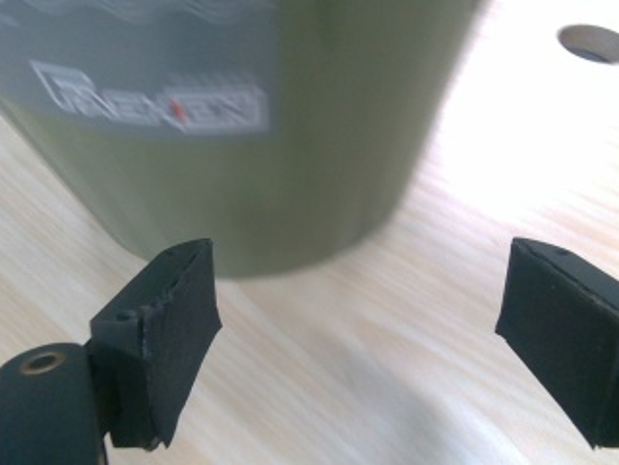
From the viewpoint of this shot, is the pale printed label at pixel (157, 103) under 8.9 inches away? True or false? True
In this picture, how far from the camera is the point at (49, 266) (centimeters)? 17.0 centimeters
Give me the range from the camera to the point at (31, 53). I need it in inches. 3.3 inches
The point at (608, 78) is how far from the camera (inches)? 9.8 inches
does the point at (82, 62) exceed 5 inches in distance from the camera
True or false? False
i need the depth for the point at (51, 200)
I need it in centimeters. 19.0 centimeters
